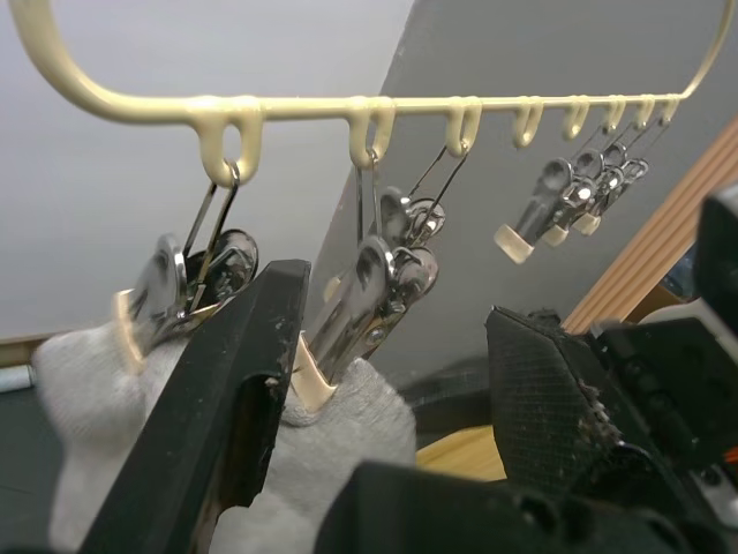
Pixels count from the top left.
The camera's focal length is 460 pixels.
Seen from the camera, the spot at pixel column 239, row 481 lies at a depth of 6.6 centimetres.
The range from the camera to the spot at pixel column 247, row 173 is 12.2 centimetres.
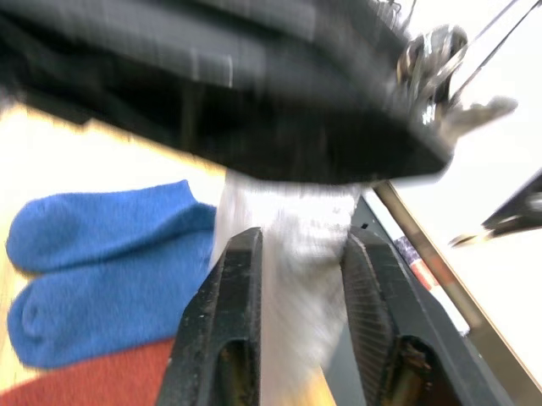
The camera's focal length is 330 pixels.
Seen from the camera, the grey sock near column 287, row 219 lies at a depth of 9.0 centimetres.
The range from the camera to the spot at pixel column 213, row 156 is 6.0 centimetres.
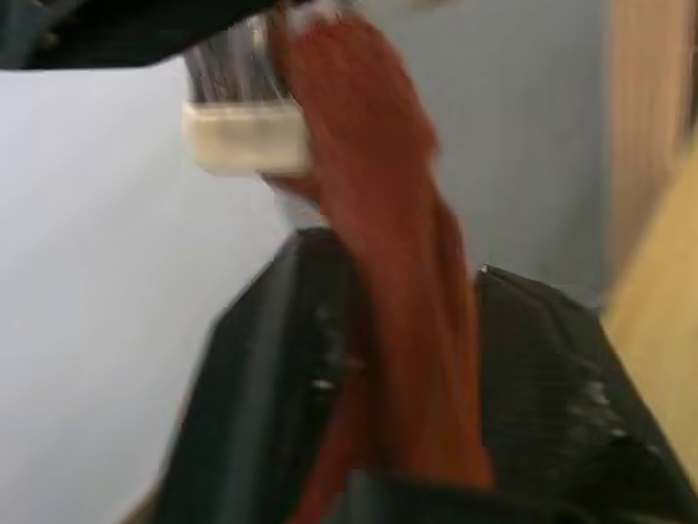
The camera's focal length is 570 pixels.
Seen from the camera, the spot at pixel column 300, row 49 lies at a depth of 8.3 centimetres.
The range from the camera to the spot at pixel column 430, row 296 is 7.8 centimetres.
